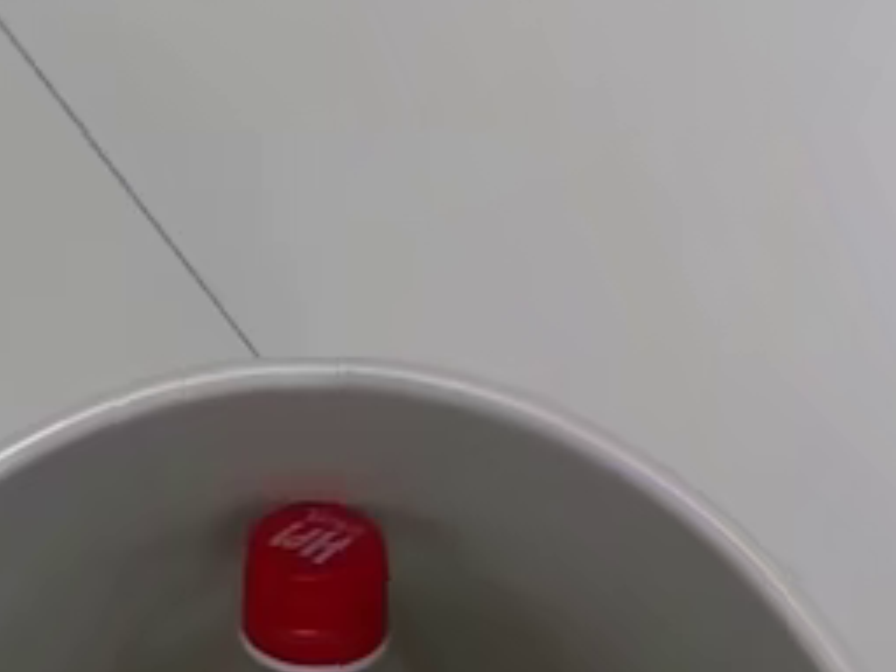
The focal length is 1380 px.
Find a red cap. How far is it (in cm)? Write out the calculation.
Pixel: (302, 586)
Edges: (315, 505), (315, 666)
Size in pixels = 666 - 505 = 161 px
True size ≈ 3.4 cm
Depth = focal length · true size / size in pixels = 1380 · 3.4 / 161 = 29.1 cm
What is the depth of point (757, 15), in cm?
54.8
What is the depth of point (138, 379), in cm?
50.6
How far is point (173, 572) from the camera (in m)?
0.32
